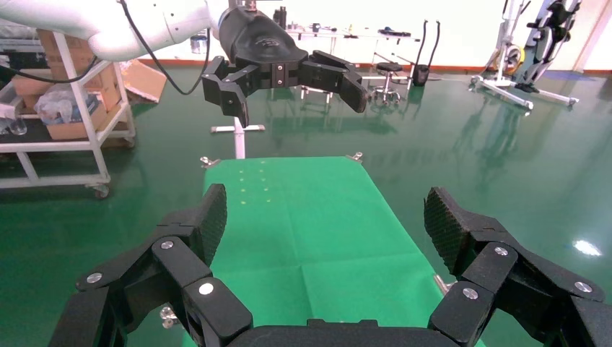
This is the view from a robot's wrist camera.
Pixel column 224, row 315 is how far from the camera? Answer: 2.9 inches
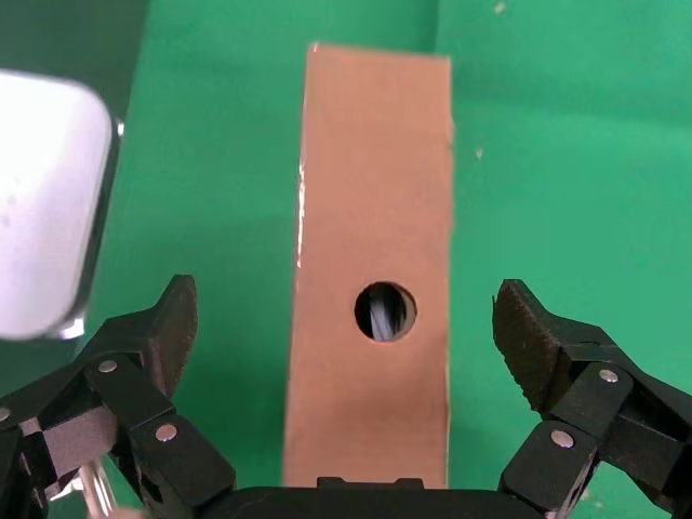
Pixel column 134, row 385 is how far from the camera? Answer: 3.6 inches
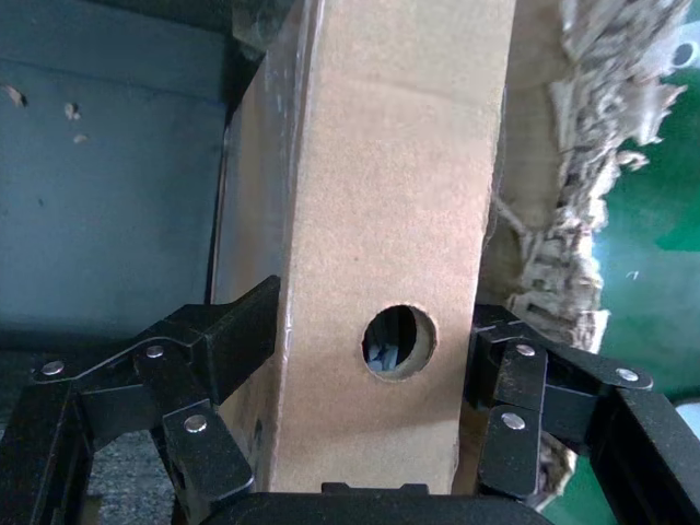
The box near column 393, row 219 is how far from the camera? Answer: 4.7 inches
